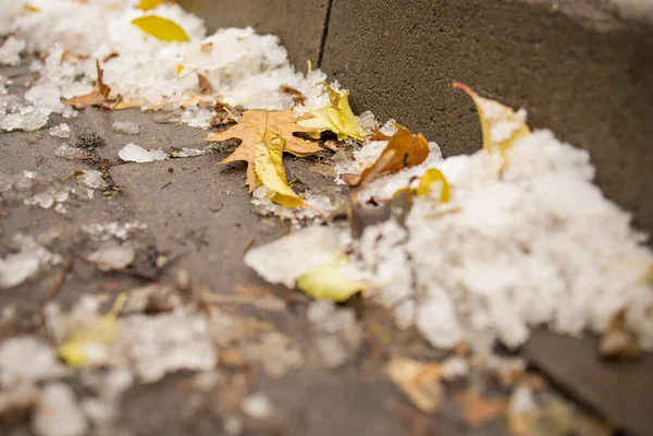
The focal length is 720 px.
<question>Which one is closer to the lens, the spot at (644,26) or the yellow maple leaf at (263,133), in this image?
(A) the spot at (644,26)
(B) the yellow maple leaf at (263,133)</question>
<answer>(A)</answer>
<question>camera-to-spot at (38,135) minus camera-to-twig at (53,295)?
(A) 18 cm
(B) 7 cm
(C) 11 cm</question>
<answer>(A)</answer>
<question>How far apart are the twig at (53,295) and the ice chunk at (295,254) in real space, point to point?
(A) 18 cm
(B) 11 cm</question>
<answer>(A)</answer>
